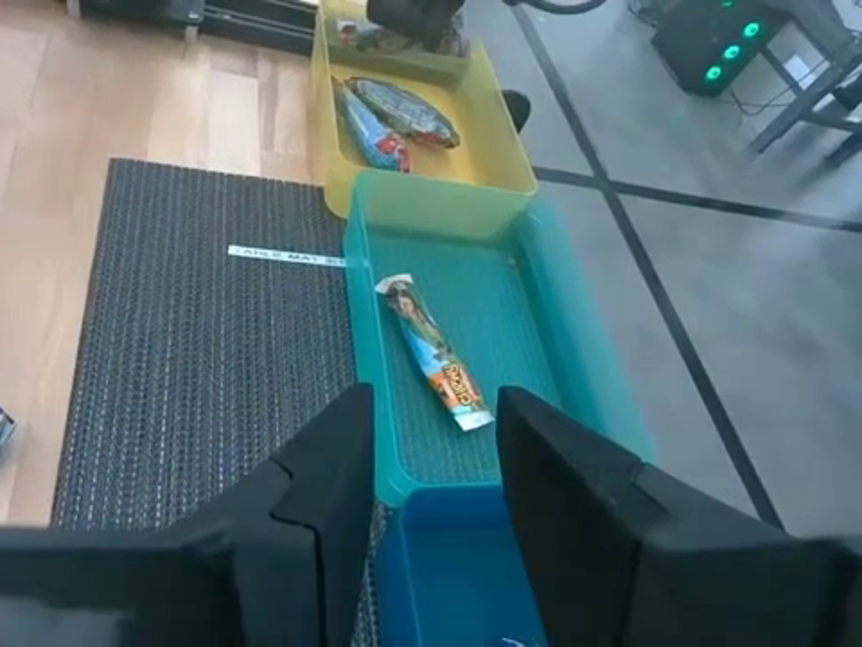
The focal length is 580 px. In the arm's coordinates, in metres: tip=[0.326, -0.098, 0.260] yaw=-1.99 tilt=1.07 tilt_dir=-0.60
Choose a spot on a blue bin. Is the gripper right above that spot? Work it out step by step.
Blue bin: at (457, 599)
Where the gripper would land: below the image
Error right in the image ≈ 0.124 m
Error up in the image ≈ 0.039 m
Image right, in the arm's axes = (cos(yaw), sin(yaw)) = (cos(-1.99), sin(-1.99)) = (-0.407, -0.913)
Image up, in the arm's axes = (-sin(yaw), cos(yaw)) = (0.913, -0.407)
Move = error right · image right + error up · image up = 0.124 · (-0.407, -0.913) + 0.039 · (0.913, -0.407) = (-0.015, -0.129) m
New position = tip + move = (0.326, -0.098) + (-0.015, -0.129) = (0.311, -0.227) m
Length of the move = √((-0.015)² + (-0.129)²) = 0.130 m
Lined up (within 0.02 m)? 0.130 ≥ 0.02, so no
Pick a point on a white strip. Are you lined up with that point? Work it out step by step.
White strip: at (252, 252)
Where the gripper would land: below the image
Error right in the image ≈ -0.039 m
Error up in the image ≈ 0.280 m
Image right, in the arm's axes = (cos(yaw), sin(yaw)) = (cos(-1.99), sin(-1.99)) = (-0.407, -0.913)
Image up, in the arm's axes = (-sin(yaw), cos(yaw)) = (0.913, -0.407)
Move = error right · image right + error up · image up = -0.039 · (-0.407, -0.913) + 0.280 · (0.913, -0.407) = (0.272, -0.078) m
New position = tip + move = (0.326, -0.098) + (0.272, -0.078) = (0.598, -0.176) m
Length of the move = √(0.272² + (-0.078)²) = 0.283 m
Lined up (within 0.02 m)? 0.283 ≥ 0.02, so no
